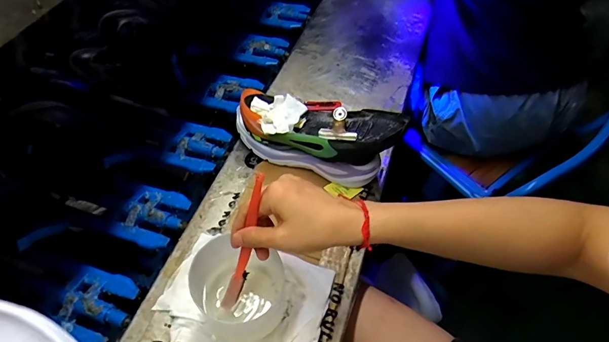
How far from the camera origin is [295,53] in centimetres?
73.6

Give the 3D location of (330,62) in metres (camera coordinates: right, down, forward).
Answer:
(0.049, -0.207, 0.724)

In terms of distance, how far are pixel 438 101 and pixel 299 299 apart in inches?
22.26

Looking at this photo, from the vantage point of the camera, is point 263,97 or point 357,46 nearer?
point 263,97

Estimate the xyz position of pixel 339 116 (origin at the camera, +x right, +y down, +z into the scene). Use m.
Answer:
(0.049, -0.075, 0.521)

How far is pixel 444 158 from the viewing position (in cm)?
87.3

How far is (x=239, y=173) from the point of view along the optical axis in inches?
22.37

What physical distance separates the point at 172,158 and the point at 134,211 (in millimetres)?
112

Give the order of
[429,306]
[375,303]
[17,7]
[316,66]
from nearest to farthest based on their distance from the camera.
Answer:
[17,7], [375,303], [316,66], [429,306]

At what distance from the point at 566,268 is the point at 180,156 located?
0.54 meters

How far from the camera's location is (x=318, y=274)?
46.1 centimetres

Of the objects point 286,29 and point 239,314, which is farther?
point 286,29

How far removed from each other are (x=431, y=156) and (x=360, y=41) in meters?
0.32

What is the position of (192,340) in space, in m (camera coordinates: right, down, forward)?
(-0.124, 0.188, 0.419)

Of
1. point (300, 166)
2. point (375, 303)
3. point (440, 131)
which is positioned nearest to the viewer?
point (375, 303)

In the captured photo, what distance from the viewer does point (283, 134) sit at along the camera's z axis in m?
0.52

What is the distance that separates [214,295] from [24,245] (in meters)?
0.26

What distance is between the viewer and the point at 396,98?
666mm

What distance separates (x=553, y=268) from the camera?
13.56 inches

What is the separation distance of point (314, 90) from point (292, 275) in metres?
0.35

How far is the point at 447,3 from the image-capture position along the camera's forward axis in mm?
786

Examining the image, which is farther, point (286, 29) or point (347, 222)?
point (286, 29)

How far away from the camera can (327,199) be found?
0.34 meters
